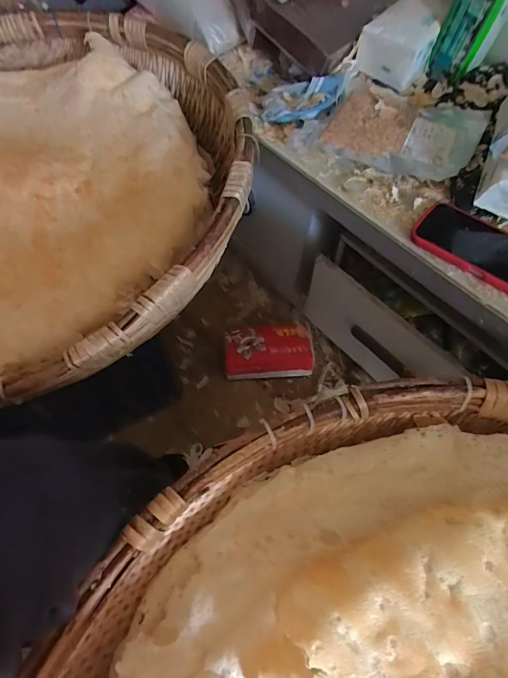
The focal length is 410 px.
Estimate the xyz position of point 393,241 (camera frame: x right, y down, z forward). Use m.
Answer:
(0.171, -0.120, 0.503)

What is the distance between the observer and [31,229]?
0.56m

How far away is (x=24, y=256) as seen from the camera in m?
0.54

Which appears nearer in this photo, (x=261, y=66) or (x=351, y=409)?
(x=351, y=409)

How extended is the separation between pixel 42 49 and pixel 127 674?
3.056 ft

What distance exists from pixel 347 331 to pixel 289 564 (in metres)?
0.52

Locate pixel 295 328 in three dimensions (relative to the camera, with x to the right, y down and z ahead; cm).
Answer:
(8.6, -2.2, 84.9)

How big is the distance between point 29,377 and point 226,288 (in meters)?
0.61

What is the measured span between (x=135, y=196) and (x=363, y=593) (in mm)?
542

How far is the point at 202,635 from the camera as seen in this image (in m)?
0.33

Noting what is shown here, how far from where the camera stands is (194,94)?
0.66 metres

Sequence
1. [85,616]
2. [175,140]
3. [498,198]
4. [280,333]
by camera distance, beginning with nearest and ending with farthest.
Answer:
[85,616], [498,198], [175,140], [280,333]

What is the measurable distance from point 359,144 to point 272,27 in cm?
21.8

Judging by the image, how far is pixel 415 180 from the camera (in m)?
0.54

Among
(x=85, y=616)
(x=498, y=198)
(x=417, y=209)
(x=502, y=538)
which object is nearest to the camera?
(x=85, y=616)

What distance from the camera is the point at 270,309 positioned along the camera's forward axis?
3.019 feet

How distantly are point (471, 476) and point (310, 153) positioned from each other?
0.46 m

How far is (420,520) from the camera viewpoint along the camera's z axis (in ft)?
1.14

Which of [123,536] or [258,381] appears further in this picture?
[258,381]

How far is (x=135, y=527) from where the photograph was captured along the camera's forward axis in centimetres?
32.2

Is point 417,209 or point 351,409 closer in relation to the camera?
point 351,409

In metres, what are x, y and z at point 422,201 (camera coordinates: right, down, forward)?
(0.216, -0.176, 0.525)

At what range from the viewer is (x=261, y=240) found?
0.85 m
